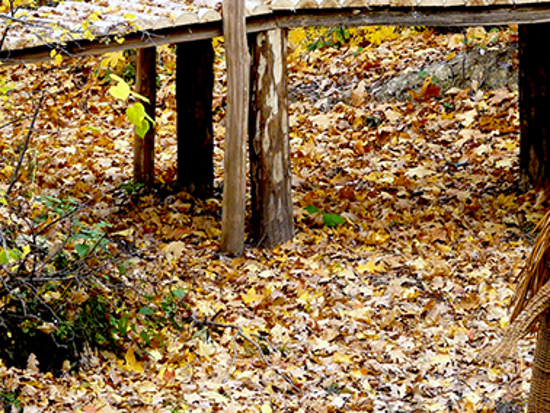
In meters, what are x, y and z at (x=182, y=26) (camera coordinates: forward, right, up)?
(14.64, -0.48, 0.93)

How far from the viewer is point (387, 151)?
19.4 meters

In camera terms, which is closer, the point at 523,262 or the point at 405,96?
the point at 523,262

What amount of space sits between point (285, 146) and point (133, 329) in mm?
2906

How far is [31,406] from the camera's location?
1183cm

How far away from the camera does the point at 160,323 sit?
1338cm

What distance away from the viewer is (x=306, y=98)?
71.4 ft

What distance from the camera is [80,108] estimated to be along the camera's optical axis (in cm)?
2141

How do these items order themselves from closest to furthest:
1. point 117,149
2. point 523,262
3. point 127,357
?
point 127,357, point 523,262, point 117,149

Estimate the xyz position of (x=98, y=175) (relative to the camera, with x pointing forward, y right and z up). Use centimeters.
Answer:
(1806, -113, 20)

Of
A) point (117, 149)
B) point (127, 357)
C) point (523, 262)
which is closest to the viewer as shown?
point (127, 357)

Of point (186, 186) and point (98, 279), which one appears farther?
point (186, 186)

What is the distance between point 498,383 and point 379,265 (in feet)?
8.37

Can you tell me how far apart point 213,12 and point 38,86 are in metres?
6.85

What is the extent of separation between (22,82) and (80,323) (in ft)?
31.9

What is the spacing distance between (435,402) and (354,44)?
1134 cm

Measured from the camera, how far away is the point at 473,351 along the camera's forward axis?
1355cm

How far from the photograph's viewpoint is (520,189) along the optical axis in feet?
58.4

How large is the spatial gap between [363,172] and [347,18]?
134 inches

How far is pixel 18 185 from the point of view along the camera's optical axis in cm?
1617

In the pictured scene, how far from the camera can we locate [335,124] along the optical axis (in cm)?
2050

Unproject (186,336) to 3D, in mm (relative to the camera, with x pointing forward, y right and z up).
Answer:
(13392, -415, -613)

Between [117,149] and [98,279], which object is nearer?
[98,279]
